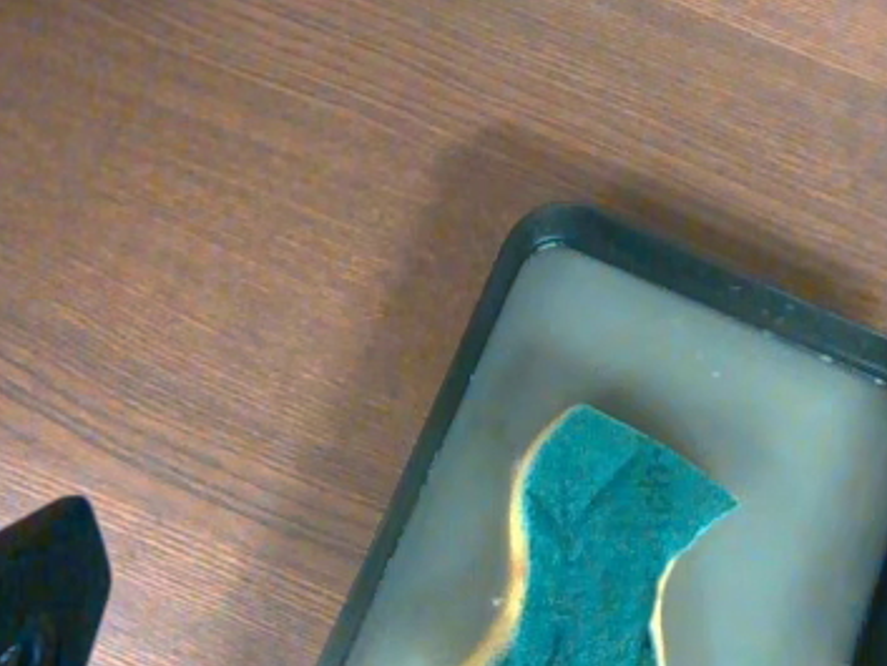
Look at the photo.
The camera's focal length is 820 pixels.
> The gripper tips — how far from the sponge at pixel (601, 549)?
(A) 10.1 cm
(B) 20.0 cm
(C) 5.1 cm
B
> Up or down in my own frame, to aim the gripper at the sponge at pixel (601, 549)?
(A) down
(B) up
A
